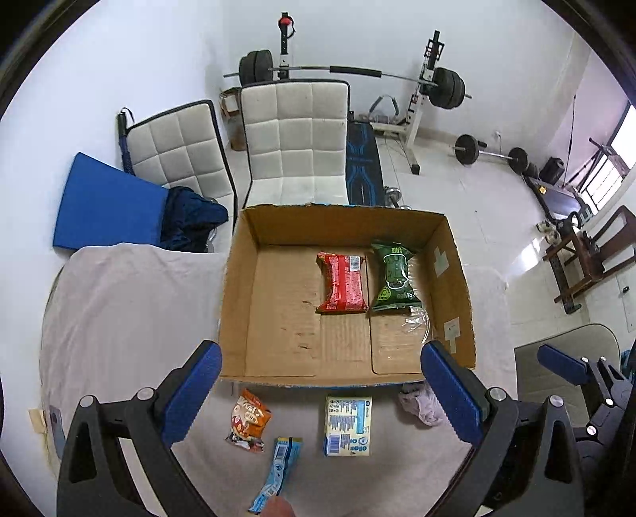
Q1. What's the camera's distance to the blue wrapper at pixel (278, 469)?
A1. I'd estimate 279 mm.

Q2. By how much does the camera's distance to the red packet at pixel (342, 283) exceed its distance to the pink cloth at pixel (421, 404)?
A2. About 95 mm.

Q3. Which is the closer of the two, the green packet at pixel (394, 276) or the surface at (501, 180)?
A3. The green packet at pixel (394, 276), I think.

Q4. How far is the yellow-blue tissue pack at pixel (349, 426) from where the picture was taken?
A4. About 299 mm.

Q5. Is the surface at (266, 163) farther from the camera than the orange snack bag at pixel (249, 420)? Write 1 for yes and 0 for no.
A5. 1

